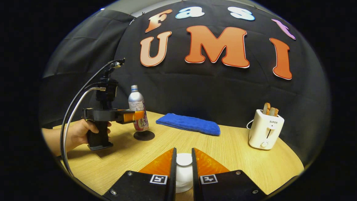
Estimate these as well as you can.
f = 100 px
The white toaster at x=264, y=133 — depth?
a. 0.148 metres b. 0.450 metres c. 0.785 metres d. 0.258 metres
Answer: d
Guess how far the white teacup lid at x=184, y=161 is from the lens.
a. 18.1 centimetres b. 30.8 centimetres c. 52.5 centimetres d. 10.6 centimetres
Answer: d
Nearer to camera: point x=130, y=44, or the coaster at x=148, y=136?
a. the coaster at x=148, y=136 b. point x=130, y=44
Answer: a
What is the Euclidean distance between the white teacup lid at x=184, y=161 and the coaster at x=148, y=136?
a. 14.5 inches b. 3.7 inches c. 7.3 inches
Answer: a
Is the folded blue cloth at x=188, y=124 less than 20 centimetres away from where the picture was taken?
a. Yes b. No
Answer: b
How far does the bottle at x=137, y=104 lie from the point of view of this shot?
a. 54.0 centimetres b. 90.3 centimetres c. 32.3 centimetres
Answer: c
